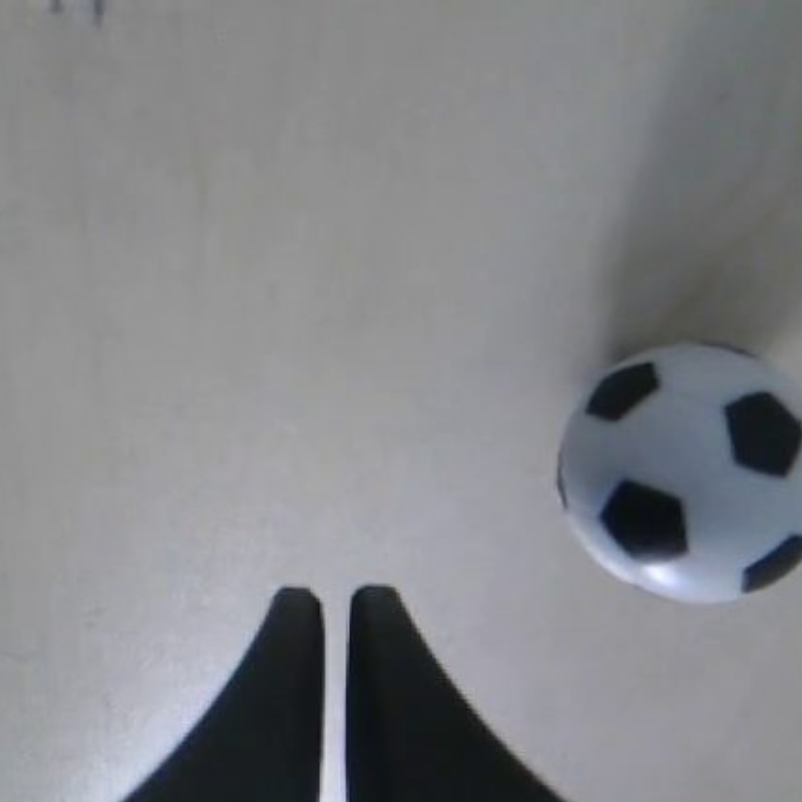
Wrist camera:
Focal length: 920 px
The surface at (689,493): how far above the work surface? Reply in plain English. It's 3.1 cm up.
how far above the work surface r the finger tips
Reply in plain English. The drop is 4.2 cm.
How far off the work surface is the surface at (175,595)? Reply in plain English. Its height is 0.0 cm.
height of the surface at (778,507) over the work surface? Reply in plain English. It's 3.2 cm up.
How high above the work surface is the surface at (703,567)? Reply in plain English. It's 3.5 cm up.
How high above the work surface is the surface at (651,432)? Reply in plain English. It's 2.5 cm up.
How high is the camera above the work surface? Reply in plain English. It's 11.8 cm up.
